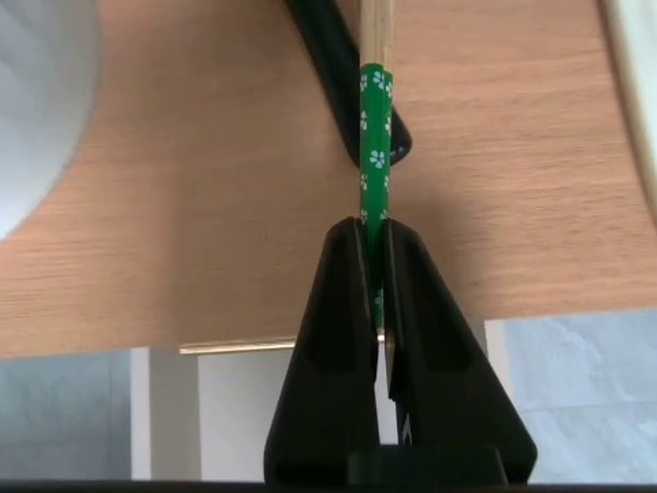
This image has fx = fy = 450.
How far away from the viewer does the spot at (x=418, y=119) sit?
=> About 18.1 cm.
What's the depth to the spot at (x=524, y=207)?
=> About 17.2 cm.
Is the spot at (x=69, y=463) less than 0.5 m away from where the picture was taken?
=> No.
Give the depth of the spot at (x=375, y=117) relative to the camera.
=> About 12.5 cm.
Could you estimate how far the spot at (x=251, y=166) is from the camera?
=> About 18.1 cm.
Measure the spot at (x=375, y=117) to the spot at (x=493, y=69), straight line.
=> About 8.8 cm.
